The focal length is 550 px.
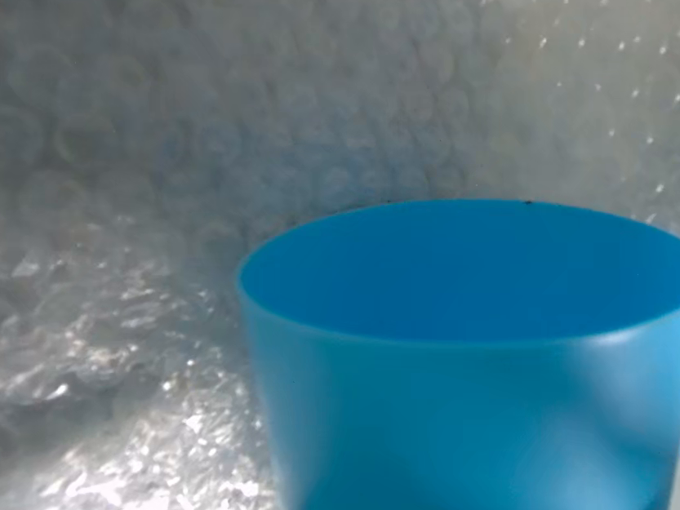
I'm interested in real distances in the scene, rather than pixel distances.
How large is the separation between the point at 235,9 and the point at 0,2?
0.035 meters

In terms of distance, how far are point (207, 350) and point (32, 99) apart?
0.054 meters

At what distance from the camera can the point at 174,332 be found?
5.05 inches

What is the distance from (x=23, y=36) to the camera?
0.354 ft

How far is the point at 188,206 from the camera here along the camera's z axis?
0.124 metres

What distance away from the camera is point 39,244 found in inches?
4.56

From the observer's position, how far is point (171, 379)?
0.130 metres

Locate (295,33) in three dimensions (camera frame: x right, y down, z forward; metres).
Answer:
(-0.008, -0.044, 0.123)

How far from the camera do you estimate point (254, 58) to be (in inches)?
4.77

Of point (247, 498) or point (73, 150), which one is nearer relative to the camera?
point (73, 150)

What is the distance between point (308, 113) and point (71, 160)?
4.3 centimetres

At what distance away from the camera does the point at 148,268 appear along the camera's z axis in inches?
4.86

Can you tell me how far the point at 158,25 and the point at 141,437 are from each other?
77 millimetres

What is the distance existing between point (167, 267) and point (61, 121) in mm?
30

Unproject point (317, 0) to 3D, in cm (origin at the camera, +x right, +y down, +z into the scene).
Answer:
(-0.3, -5.1, 12.2)

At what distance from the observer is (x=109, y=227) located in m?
0.119

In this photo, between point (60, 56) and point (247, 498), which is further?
point (247, 498)

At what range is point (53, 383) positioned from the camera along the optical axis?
0.122m

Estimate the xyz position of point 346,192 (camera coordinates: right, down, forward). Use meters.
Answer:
(0.003, -0.014, 0.135)
